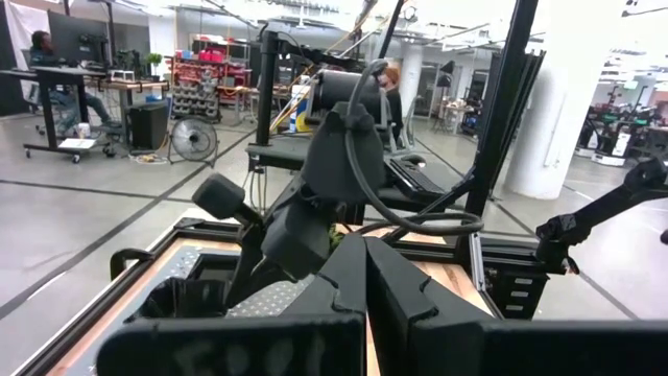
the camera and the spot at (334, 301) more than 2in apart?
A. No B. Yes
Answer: B. Yes
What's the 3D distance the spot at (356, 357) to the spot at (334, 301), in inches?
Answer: 1.0in
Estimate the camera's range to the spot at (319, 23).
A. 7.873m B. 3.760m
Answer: B. 3.760m
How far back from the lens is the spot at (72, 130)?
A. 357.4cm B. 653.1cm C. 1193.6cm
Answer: A. 357.4cm
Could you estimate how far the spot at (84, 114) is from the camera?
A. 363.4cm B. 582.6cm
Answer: A. 363.4cm
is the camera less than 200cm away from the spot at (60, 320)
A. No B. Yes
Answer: B. Yes
